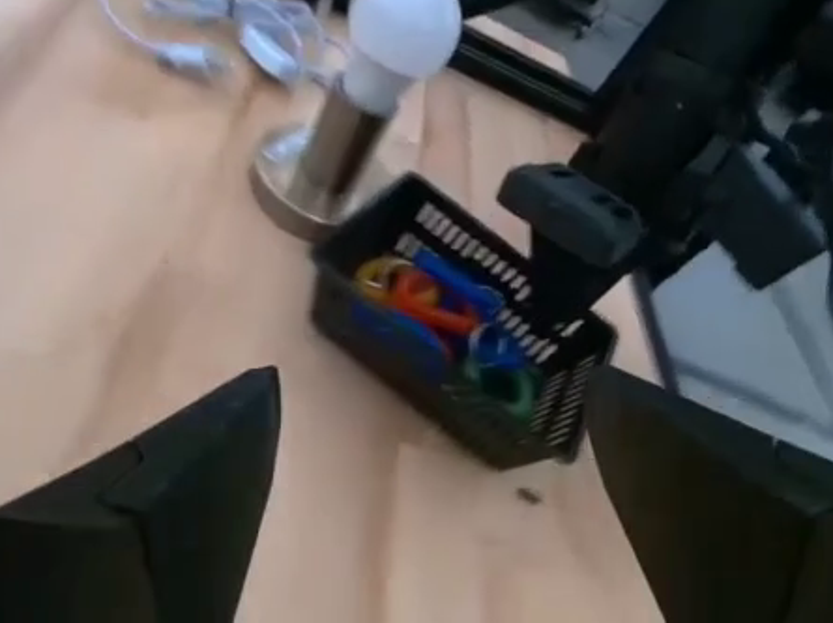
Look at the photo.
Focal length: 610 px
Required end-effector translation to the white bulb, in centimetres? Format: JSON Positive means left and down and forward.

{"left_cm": 0.0, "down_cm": -8.5, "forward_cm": 23.0}

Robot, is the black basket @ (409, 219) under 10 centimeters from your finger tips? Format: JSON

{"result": false}

